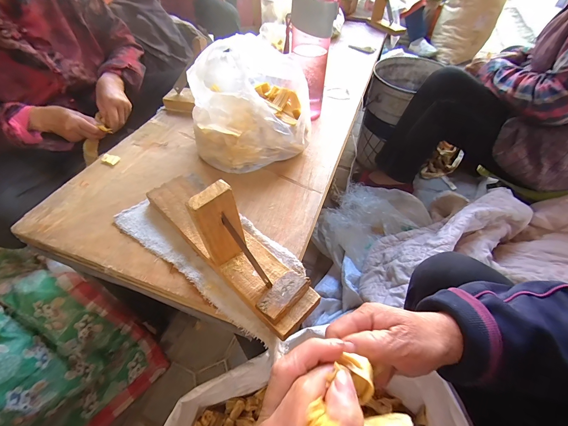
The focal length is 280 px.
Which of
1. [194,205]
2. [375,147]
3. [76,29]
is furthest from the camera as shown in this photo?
[375,147]

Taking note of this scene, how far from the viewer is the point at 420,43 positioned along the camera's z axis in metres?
2.105

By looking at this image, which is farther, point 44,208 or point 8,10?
point 8,10

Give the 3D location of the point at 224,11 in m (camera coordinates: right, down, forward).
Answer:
(-0.230, -0.775, 1.060)

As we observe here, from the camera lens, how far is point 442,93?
73.1cm

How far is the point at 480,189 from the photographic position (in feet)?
3.690

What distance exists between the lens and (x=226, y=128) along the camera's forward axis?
431 millimetres

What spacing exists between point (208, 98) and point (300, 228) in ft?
0.770

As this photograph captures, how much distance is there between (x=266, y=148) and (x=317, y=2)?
0.237 metres

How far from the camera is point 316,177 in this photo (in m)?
0.456

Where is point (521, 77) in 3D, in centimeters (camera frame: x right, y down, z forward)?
(59.8, -34.0, 69.3)

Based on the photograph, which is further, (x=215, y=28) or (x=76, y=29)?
(x=215, y=28)

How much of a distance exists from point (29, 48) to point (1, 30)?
4.5 centimetres

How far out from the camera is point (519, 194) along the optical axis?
2.841 ft

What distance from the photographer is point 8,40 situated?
0.550m

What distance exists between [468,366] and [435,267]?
0.459 ft

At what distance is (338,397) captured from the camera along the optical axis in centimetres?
17.3

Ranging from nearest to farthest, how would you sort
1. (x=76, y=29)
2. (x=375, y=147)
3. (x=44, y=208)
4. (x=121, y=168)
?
1. (x=44, y=208)
2. (x=121, y=168)
3. (x=76, y=29)
4. (x=375, y=147)

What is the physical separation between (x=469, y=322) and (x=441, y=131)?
75.5cm

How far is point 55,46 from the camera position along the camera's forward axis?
24.47 inches

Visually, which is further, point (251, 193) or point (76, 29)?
point (76, 29)

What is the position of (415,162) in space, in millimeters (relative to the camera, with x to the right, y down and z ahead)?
(463, -178, 972)

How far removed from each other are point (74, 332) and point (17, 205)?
0.274 meters
